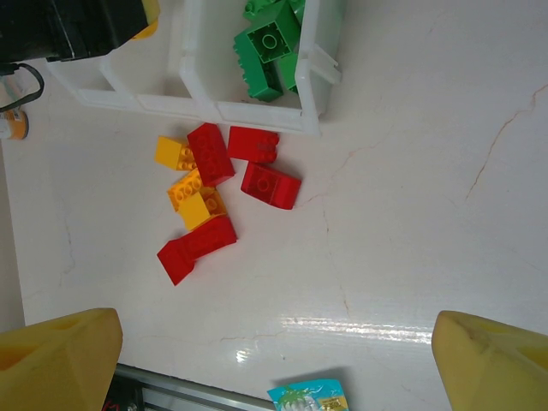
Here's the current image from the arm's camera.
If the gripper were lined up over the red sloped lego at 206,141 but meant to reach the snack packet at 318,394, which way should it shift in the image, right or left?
Right.

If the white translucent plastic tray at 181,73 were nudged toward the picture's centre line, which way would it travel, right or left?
Right.

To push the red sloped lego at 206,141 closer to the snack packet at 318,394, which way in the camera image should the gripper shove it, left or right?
Right.

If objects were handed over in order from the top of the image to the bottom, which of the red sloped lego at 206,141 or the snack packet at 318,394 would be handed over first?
The red sloped lego.

